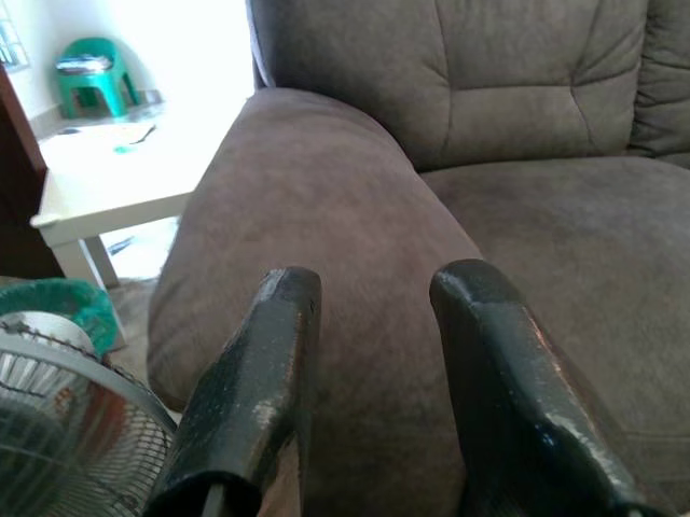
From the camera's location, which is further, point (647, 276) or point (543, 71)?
point (543, 71)

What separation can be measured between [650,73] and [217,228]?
0.875m

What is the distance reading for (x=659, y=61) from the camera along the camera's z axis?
0.795 meters

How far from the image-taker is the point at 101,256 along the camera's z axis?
1.118 metres

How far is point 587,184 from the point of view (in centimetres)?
63.2

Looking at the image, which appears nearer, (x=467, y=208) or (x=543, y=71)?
(x=467, y=208)

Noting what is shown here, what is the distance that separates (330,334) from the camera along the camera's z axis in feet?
0.787

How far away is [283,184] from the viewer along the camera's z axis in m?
0.343

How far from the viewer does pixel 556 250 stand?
0.483m

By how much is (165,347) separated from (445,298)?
20.0 cm

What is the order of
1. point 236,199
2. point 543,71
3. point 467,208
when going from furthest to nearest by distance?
point 543,71
point 467,208
point 236,199

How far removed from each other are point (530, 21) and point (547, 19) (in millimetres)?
31

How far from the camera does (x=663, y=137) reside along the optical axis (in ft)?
2.698

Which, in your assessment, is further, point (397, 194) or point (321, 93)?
point (321, 93)

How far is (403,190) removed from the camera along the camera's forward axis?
384 millimetres

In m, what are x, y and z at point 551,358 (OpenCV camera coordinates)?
(0.029, 0.015, 0.062)

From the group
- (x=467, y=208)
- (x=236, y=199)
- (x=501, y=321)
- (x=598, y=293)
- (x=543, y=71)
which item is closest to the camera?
(x=501, y=321)

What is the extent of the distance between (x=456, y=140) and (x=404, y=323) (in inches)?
21.65

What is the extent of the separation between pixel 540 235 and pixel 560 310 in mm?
124

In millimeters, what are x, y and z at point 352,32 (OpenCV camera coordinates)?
(6, -335, 662)

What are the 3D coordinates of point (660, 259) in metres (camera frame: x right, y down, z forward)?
(0.334, 0.007, 0.462)

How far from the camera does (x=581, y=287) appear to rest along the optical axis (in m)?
0.437

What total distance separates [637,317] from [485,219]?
0.675 ft
